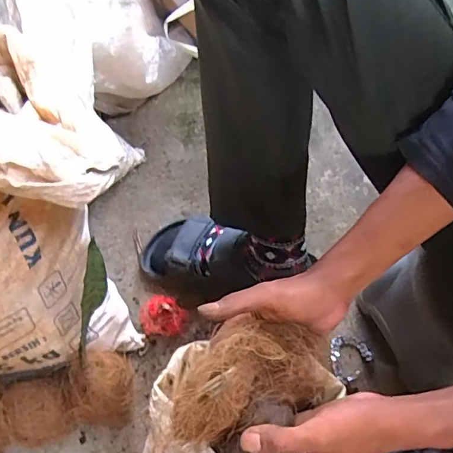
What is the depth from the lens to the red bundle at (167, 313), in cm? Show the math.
Edges: (138, 316), (189, 316)
True size across the view ≈ 7.4 cm
Size in the image = 189 - 138 = 51 px
Focal length ≈ 460 px
Distance from the camera = focal length × true size / size in the image = 460 × 7.4 / 51 = 66.7 cm
